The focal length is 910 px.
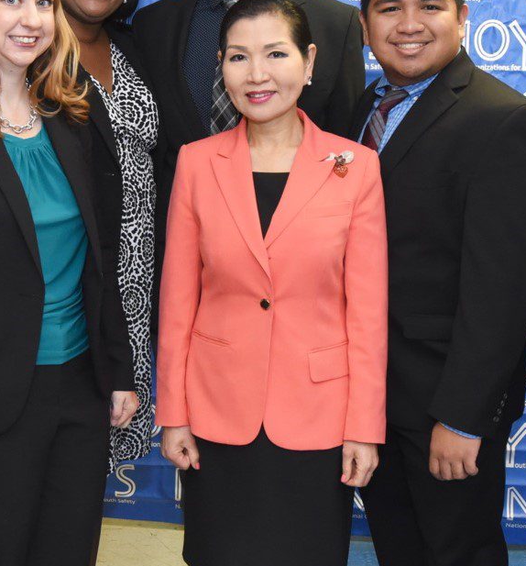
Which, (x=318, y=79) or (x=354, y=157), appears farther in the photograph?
(x=318, y=79)

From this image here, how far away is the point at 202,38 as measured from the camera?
2562mm

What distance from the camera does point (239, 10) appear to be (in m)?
2.05

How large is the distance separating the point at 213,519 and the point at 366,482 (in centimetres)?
37

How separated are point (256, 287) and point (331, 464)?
0.45 m

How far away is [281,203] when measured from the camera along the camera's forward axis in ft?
6.57

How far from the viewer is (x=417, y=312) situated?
2091 millimetres

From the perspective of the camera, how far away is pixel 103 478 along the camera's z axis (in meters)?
2.11

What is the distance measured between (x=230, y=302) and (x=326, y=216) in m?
0.29

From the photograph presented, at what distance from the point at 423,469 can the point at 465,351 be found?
1.10ft

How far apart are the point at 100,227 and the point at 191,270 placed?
0.25m

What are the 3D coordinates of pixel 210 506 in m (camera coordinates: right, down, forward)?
(-0.12, 0.52, 2.16)

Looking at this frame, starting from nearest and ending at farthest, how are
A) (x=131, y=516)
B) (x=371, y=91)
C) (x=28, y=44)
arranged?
(x=28, y=44) → (x=371, y=91) → (x=131, y=516)

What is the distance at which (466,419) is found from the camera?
2.01 m

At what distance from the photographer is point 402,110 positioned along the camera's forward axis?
215 cm

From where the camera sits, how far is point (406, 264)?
208 cm

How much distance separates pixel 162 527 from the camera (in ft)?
12.5

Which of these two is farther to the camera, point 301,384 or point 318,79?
point 318,79

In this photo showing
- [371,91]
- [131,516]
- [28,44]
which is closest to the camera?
[28,44]

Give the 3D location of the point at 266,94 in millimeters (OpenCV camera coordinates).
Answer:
(7, -424, 2025)

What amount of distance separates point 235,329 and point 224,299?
0.25 feet

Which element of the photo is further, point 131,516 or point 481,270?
point 131,516

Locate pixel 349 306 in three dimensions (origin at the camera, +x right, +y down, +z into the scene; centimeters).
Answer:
(19, 5, 204)
